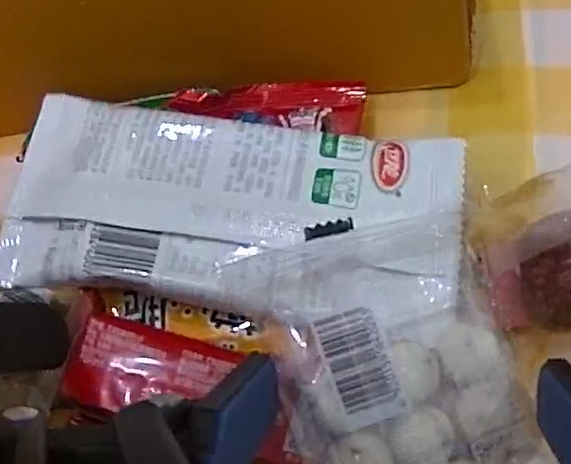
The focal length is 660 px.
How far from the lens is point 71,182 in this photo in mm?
195

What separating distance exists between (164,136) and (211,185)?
2.4 centimetres

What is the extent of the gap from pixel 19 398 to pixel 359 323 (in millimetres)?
96

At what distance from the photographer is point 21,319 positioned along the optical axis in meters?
0.155

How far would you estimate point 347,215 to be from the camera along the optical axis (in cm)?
17.7

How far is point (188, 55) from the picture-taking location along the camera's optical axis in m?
0.222

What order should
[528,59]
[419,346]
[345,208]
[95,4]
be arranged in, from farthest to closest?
[528,59] → [95,4] → [345,208] → [419,346]

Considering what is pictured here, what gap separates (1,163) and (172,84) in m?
0.088

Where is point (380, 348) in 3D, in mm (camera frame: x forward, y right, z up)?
(139, 20, -25)

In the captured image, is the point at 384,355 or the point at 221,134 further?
the point at 221,134

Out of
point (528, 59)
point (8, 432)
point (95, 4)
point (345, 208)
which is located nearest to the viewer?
point (8, 432)

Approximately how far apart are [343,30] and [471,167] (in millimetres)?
61

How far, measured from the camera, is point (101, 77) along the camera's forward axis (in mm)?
233

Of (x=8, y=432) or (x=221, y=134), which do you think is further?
(x=221, y=134)

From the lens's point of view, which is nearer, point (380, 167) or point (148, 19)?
point (380, 167)

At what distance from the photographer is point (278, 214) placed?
0.589ft

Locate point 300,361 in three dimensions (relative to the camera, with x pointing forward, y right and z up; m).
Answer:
(0.140, 0.003, -0.027)

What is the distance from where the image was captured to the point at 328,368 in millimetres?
139

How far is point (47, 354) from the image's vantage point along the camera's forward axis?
6.31 inches

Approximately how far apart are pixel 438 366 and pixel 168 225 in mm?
84

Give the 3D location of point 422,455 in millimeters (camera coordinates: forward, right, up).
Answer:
(131, 27, -46)

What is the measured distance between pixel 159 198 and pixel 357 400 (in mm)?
84

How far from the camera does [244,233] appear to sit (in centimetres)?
17.8
